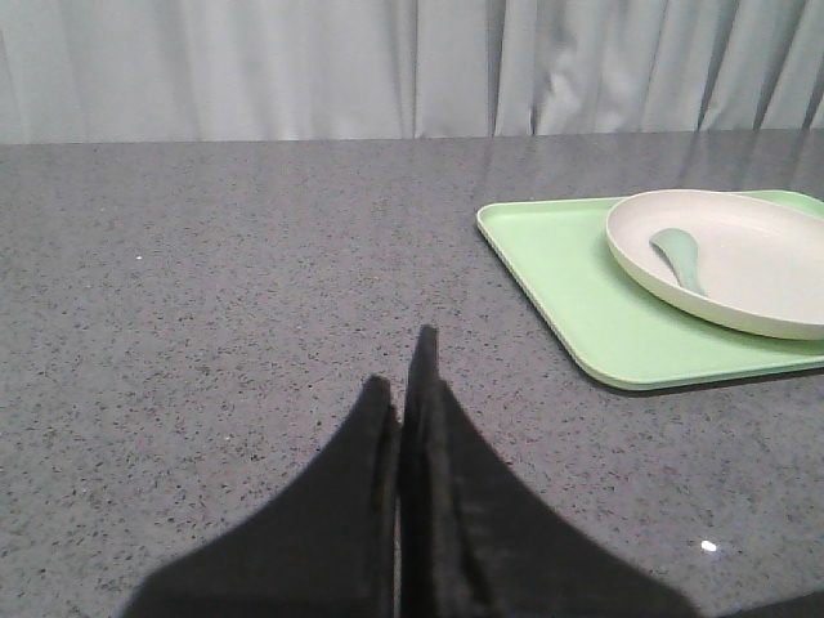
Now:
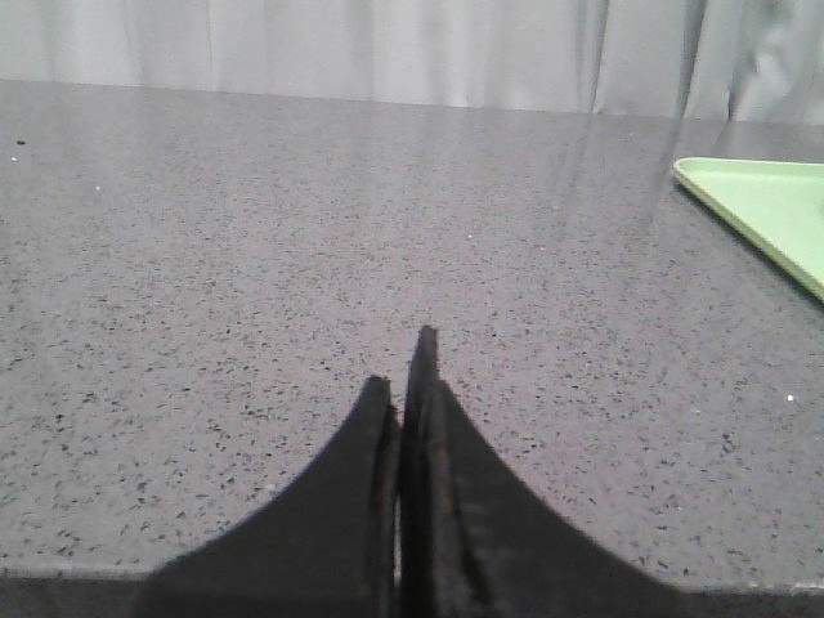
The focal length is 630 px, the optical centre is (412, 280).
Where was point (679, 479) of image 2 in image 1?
hidden
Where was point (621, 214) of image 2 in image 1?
[428, 277]
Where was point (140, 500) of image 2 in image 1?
out of view
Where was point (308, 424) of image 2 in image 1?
hidden
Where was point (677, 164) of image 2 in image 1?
[479, 213]
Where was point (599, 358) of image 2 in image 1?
hidden
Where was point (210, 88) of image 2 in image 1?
[22, 139]
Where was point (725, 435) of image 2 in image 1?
hidden
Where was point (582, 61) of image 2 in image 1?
[399, 91]
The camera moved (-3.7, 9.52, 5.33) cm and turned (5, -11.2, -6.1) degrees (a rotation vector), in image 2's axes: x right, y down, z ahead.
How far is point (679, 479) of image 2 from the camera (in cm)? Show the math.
Same point in image 1: hidden, so can't triangulate
Depth by eye: about 21.5 cm
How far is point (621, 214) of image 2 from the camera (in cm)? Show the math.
Same point in image 1: (428, 277)
Lens distortion: small
Without the rotation = (428, 277) rotated by (-5, 11.2, 6.1) degrees = (551, 341)
Shift in y = 341 - 214 = 127 px
Pixels from centre = 341 - 280 = 61 px
Depth = (focal length * move down - pixels from centre * move ahead) / shift = (630 * 9.52 - 61 * 5.33) / 127 = (5997.6 - 325.13) / 127 = 5672.47 / 127 = 44.7 cm
